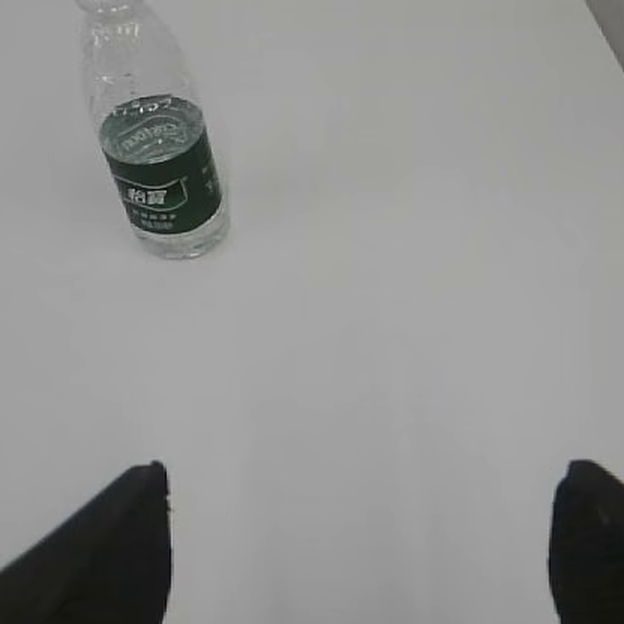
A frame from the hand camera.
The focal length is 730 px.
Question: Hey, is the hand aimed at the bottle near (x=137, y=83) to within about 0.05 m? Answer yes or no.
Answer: No.

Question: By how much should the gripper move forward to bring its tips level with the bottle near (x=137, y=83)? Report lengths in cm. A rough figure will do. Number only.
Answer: 30

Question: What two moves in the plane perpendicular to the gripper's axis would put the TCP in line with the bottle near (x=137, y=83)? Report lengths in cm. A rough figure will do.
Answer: left: 10 and up: 3

